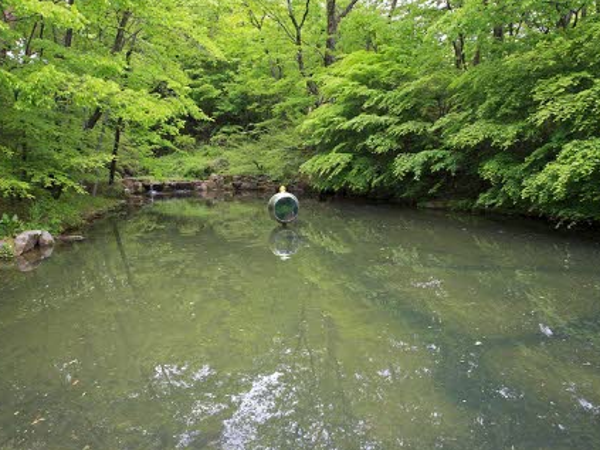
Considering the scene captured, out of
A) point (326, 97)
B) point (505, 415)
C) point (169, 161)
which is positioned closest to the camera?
point (505, 415)

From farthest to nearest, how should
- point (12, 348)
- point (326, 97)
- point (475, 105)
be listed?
point (326, 97), point (475, 105), point (12, 348)

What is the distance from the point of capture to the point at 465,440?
2.81m

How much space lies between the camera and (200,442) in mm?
2779

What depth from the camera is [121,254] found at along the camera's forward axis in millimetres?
8138

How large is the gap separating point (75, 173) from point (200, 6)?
6.37m

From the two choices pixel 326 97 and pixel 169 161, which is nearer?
pixel 326 97

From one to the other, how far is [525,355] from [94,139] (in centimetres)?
1103

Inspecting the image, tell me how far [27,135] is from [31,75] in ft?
7.34

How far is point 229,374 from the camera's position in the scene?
3.67 meters

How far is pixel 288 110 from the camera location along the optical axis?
21.3 m

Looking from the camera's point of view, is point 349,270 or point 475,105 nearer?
point 349,270

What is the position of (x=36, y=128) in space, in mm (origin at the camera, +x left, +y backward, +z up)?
(5811, -8999, 2125)

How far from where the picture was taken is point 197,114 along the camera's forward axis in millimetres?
13785

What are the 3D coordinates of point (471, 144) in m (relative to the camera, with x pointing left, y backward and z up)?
(-3.82, -9.87, 1.81)

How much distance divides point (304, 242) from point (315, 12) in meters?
14.5

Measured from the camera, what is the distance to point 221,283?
626 centimetres

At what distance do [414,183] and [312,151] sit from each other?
5498 millimetres

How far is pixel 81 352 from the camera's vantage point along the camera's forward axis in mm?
4011

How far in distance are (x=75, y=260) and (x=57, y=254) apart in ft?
2.19

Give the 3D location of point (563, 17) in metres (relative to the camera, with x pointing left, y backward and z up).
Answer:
(-5.45, -9.33, 4.30)

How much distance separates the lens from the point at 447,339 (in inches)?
170

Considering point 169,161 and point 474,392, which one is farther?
point 169,161
